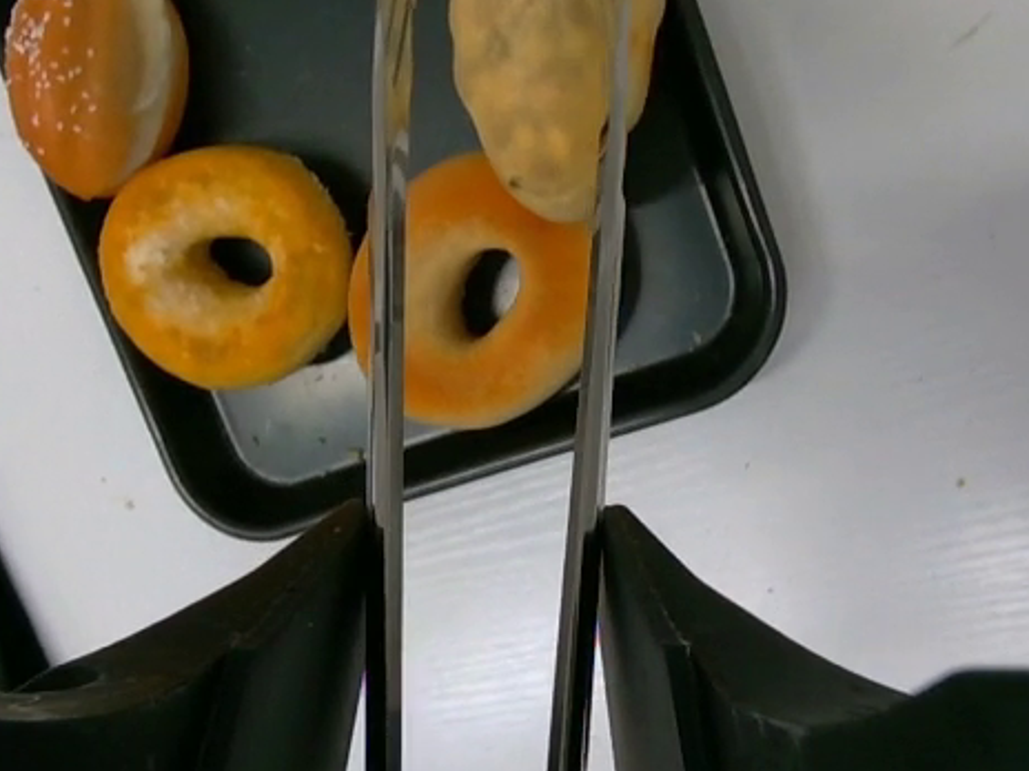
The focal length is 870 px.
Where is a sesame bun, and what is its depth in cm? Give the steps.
Location: (96, 49)
Edge pixels: (9, 90), (187, 54)
Size in pixels = √((187 − 9)² + (90 − 54)²) = 182 px
True size ≈ 6.0 cm
Depth = focal length × true size ÷ size in pixels = 870 × 6.0 ÷ 182 = 28.7 cm
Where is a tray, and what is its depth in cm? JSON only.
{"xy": [273, 1], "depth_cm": 31.0}
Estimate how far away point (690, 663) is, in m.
0.08
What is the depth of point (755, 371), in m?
0.27
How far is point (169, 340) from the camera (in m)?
0.31
